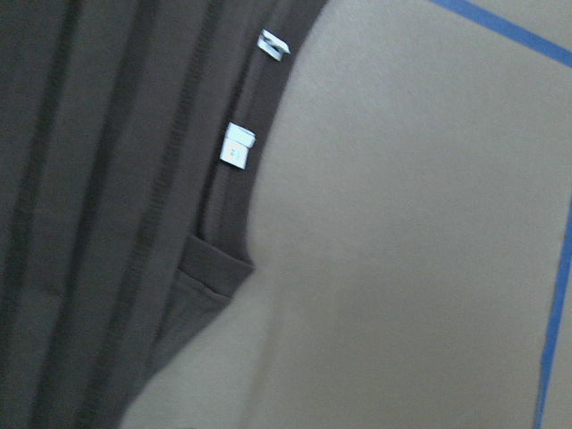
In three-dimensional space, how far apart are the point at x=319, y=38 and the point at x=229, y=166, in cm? Around 8.5cm
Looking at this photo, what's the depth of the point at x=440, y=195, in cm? Around 24.1cm
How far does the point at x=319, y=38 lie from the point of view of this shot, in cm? Around 21.9cm
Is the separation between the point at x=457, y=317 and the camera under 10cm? No
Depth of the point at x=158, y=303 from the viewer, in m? Around 0.191m
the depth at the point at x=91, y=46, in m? Around 0.183m
